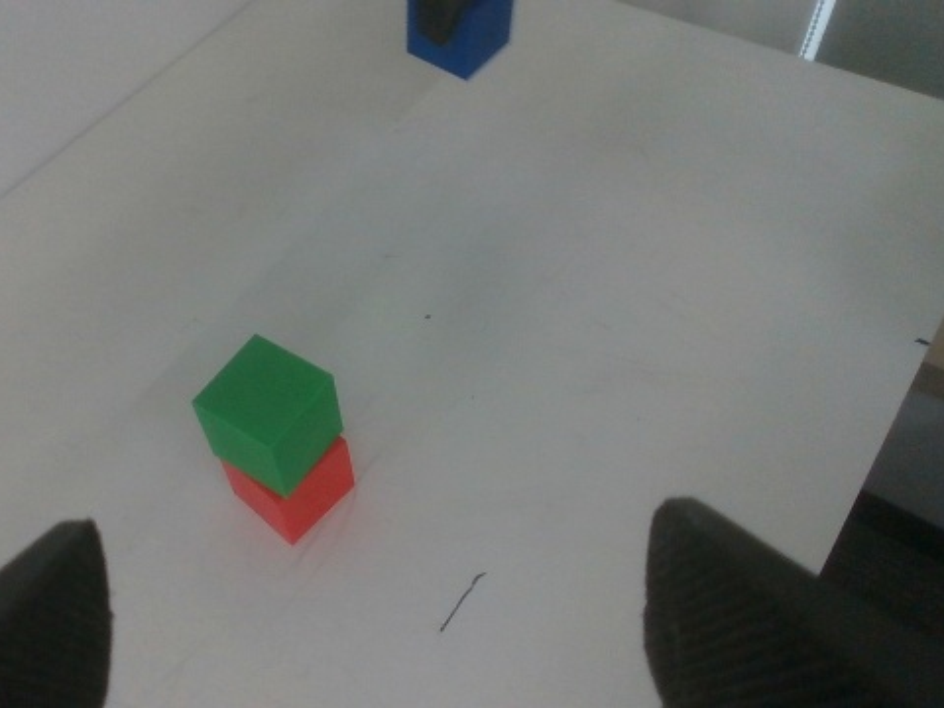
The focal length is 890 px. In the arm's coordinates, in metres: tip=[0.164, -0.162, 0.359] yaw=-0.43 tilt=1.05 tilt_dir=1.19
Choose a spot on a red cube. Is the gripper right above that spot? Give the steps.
Red cube: at (301, 496)
Spot straight below the gripper: below the picture
Offset right in the picture ~ -0.060 m
Offset up in the picture ~ 0.188 m
Picture right, in the arm's axes = (cos(yaw), sin(yaw)) = (cos(-0.43), sin(-0.43)) = (0.909, -0.417)
Picture up, in the arm's axes = (-sin(yaw), cos(yaw)) = (0.417, 0.909)
Move = offset right * picture right + offset up * picture up = -0.060 * (0.909, -0.417) + 0.188 * (0.417, 0.909) = (0.024, 0.196) m
New position = tip + move = (0.164, -0.162) + (0.024, 0.196) = (0.188, 0.034) m
Length of the move = sqrt(0.024**2 + 0.196**2) = 0.197 m
Lined up (within 0.02 m)? 0.197 >= 0.02, so no
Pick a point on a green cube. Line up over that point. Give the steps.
Green cube: at (266, 410)
Spot straight below the gripper: below the picture
Offset right in the picture ~ -0.066 m
Offset up in the picture ~ 0.195 m
Picture right, in the arm's axes = (cos(yaw), sin(yaw)) = (cos(-0.43), sin(-0.43)) = (0.909, -0.417)
Picture up, in the arm's axes = (-sin(yaw), cos(yaw)) = (0.417, 0.909)
Move = offset right * picture right + offset up * picture up = -0.066 * (0.909, -0.417) + 0.195 * (0.417, 0.909) = (0.021, 0.205) m
New position = tip + move = (0.164, -0.162) + (0.021, 0.205) = (0.185, 0.043) m
Length of the move = sqrt(0.021**2 + 0.205**2) = 0.206 m
Already lined up (within 0.02 m)? 0.206 >= 0.02, so no
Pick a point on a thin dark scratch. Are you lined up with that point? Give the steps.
Thin dark scratch: at (459, 602)
Spot straight below the gripper: below the picture
Offset right in the picture ~ 0.017 m
Offset up in the picture ~ 0.144 m
Picture right, in the arm's axes = (cos(yaw), sin(yaw)) = (cos(-0.43), sin(-0.43)) = (0.909, -0.417)
Picture up, in the arm's axes = (-sin(yaw), cos(yaw)) = (0.417, 0.909)
Move = offset right * picture right + offset up * picture up = 0.017 * (0.909, -0.417) + 0.144 * (0.417, 0.909) = (0.076, 0.124) m
New position = tip + move = (0.164, -0.162) + (0.076, 0.124) = (0.240, -0.038) m
Length of the move = sqrt(0.076**2 + 0.124**2) = 0.145 m
Lined up (within 0.02 m)? 0.145 >= 0.02, so no
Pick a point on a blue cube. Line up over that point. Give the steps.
Blue cube: at (482, 40)
Spot straight below the gripper: below the picture
Offset right in the picture ~ 0.055 m
Offset up in the picture ~ 0.385 m
Picture right, in the arm's axes = (cos(yaw), sin(yaw)) = (cos(-0.43), sin(-0.43)) = (0.909, -0.417)
Picture up, in the arm's axes = (-sin(yaw), cos(yaw)) = (0.417, 0.909)
Move = offset right * picture right + offset up * picture up = 0.055 * (0.909, -0.417) + 0.385 * (0.417, 0.909) = (0.211, 0.327) m
New position = tip + move = (0.164, -0.162) + (0.211, 0.327) = (0.375, 0.165) m
Length of the move = sqrt(0.211**2 + 0.327**2) = 0.389 m
Already lined up (within 0.02 m)? 0.389 >= 0.02, so no
